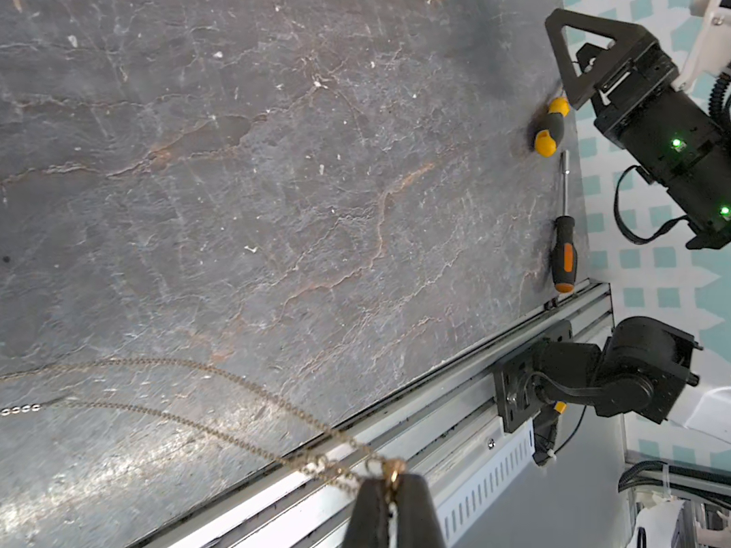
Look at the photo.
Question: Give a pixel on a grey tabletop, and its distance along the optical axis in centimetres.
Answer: (148, 137), 23 centimetres

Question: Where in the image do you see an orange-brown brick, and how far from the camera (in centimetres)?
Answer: I can't spot any orange-brown brick.

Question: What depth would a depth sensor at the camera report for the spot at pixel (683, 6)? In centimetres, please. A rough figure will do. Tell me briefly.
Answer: Measured from the camera, the spot at pixel (683, 6) is 63 centimetres away.

